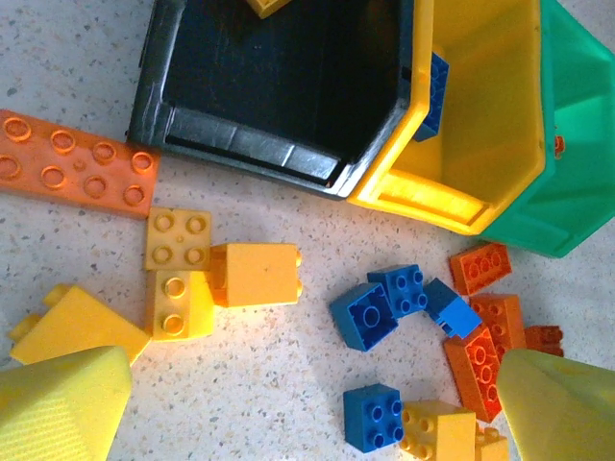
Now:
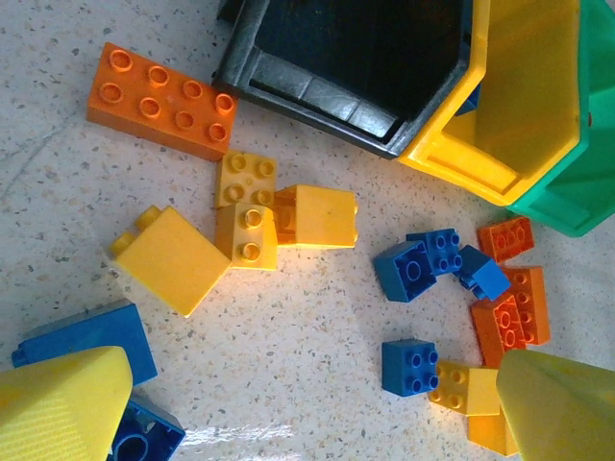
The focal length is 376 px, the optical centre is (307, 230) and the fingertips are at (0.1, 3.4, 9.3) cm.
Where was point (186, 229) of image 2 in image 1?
[96, 307]
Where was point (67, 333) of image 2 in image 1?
out of view
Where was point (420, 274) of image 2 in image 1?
[379, 319]
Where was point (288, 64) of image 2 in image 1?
[207, 117]
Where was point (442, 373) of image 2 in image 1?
[411, 419]
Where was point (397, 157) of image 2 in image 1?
[345, 198]
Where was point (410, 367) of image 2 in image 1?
[371, 421]
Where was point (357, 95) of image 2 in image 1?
[291, 140]
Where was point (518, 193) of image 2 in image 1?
[486, 222]
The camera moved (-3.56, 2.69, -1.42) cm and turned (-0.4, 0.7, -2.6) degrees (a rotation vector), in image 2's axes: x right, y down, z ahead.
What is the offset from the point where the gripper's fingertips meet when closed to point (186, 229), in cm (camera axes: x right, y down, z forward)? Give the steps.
Same point in image 1: (96, 307)
Lens distortion: small
Without the rotation = (96, 307) rotated by (0.4, -0.7, 2.6) degrees = (87, 295)
Disparity in x = 87 - 186 = -99 px
Pixels from centre = 87 - 307 = -220 px
Depth = (focal length * move right - pixels from centre * move ahead) / disparity = (376 * (-3.56) - (-220) * (-1.42)) / (-99) = (-1338.56 - 312.4) / (-99) = -1650.96 / (-99) = 16.7 cm
Right of the camera = (x - centre x) * depth / focal length = (186 - 307) * 16.7 / 376 = -5.4 cm
Down from the camera = (y - centre y) * depth / focal length = (229 - 230) * 16.7 / 376 = 0.0 cm
Offset = (right, down, depth) - fingertips = (-5.4, 0.0, 16.7) - (0.1, 3.4, 9.3) = (-5.5, -3.4, 7.4) cm
Between the fingers? no
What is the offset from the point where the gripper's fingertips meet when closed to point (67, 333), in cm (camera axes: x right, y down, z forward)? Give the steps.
Same point in image 1: out of view, so can't triangulate
Estimated depth ≈ 13.7 cm
Right of the camera ≈ -8.9 cm
Down from the camera ≈ 3.8 cm
Offset = (right, down, depth) - fingertips = (-8.9, 3.8, 13.7) - (0.1, 3.4, 9.3) = (-9.0, 0.4, 4.4) cm
Between the fingers? no
